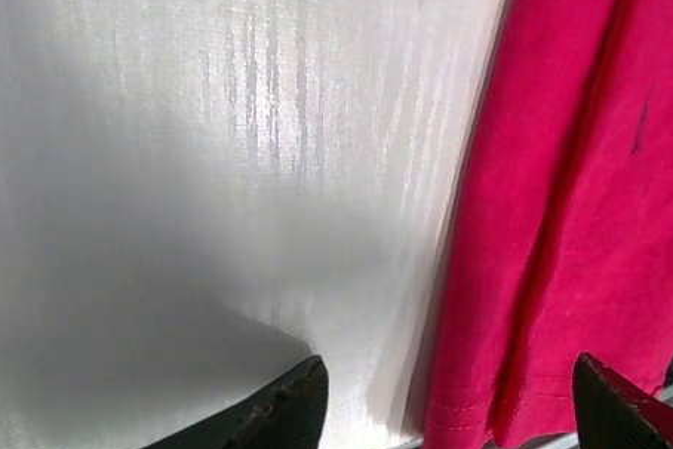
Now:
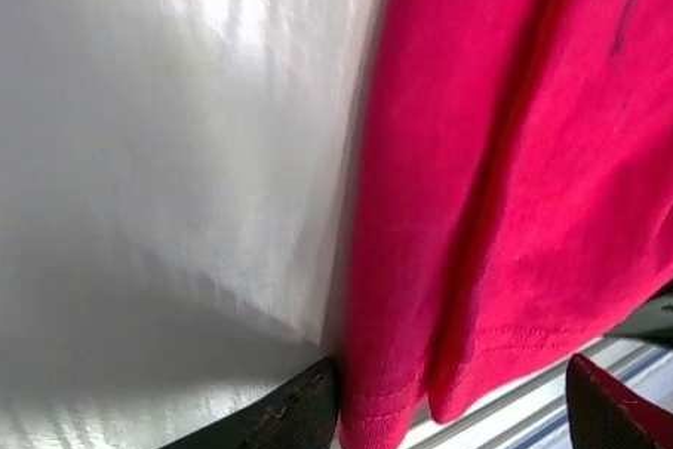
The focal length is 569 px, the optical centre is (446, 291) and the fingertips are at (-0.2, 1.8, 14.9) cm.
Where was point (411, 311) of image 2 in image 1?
[488, 338]
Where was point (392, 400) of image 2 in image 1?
[471, 413]
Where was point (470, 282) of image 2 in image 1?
[533, 322]
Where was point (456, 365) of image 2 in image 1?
[517, 392]
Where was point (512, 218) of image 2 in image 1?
[563, 277]
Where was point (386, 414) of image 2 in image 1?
[466, 425]
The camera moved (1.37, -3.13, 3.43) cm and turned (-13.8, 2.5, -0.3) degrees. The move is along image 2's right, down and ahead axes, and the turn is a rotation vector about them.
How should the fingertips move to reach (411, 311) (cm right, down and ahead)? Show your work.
Same point in image 1: (488, 338)
Lens distortion: small
Corrected for the turn = (488, 338) rotated by (13.8, -2.5, 0.3) degrees = (463, 200)
Shift in y = 200 − 311 = -111 px
Pixels from centre = 200 − 291 = -91 px
Depth = (focal length × move down − pixels from centre × move ahead) ÷ shift = (569 × (-3.13) − (-91) × 3.43) ÷ (-111) = (-1780.97 − (-312.13)) ÷ (-111) = -1468.84 ÷ (-111) = 13.2 cm
Right of the camera = (x − centre x) × depth ÷ focal length = (411 − 446) × 13.2 ÷ 569 = -0.8 cm
Down from the camera = (y − centre y) × depth ÷ focal length = (311 − 291) × 13.2 ÷ 569 = 0.5 cm
From the fingertips = (right, down, depth) − fingertips = (-0.8, 0.5, 13.2) − (-0.2, 1.8, 14.9) = (-0.6, -1.3, -1.7) cm
Would the fingertips close on that exact spot? no
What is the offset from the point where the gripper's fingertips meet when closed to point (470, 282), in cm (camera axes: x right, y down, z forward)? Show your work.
Same point in image 1: (533, 322)
Lens distortion: small
Corrected for the turn = (533, 322) rotated by (13.8, -2.5, 0.3) degrees = (509, 184)
Shift in y = 184 − 282 = -98 px
Pixels from centre = 184 − 291 = -107 px
Depth = (focal length × move down − pixels from centre × move ahead) ÷ shift = (569 × (-3.13) − (-107) × 3.43) ÷ (-98) = (-1780.97 − (-367.01)) ÷ (-98) = -1413.96 ÷ (-98) = 14.4 cm
Right of the camera = (x − centre x) × depth ÷ focal length = (470 − 446) × 14.4 ÷ 569 = 0.6 cm
Down from the camera = (y − centre y) × depth ÷ focal length = (282 − 291) × 14.4 ÷ 569 = -0.2 cm
From the fingertips = (right, down, depth) − fingertips = (0.6, -0.2, 14.4) − (-0.2, 1.8, 14.9) = (0.8, -2.0, -0.5) cm
Would the fingertips close on that exact spot? maybe
